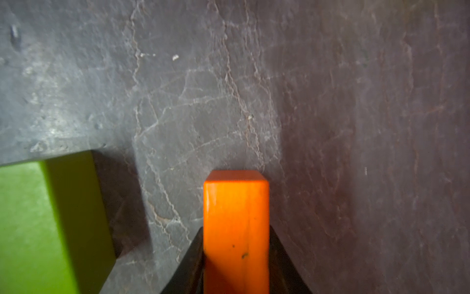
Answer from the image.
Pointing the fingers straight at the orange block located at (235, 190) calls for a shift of 0.1 cm to the right and 3.8 cm up.
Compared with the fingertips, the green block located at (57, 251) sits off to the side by 6.5 cm to the left.
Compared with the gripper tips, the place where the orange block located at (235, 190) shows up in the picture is higher.
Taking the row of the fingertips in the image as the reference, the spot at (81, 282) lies below it.
